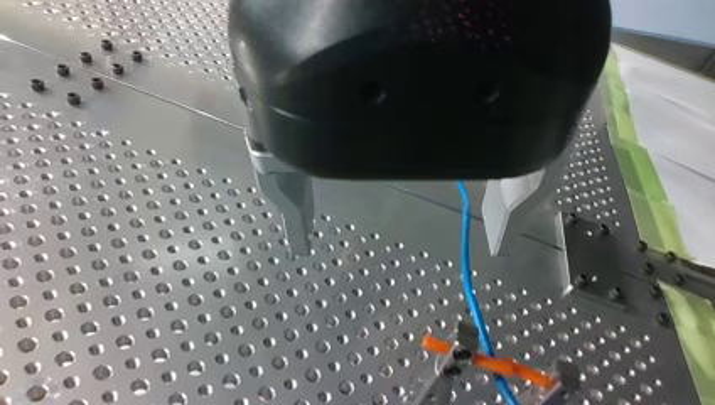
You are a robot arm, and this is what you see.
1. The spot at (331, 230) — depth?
15.1 in
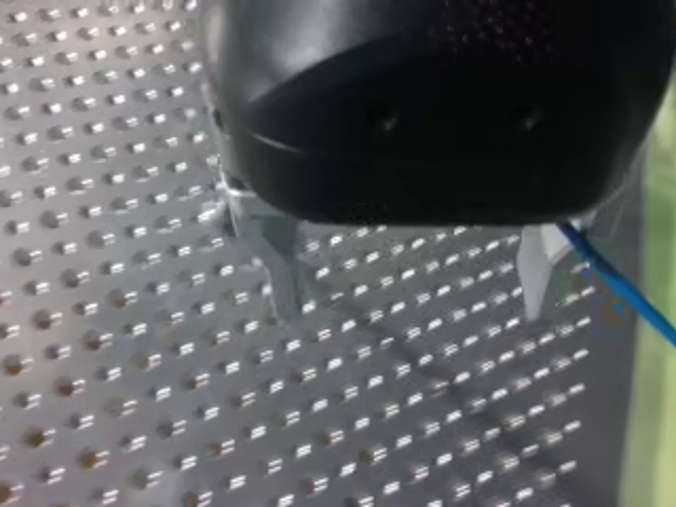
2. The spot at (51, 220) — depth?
10.7 in
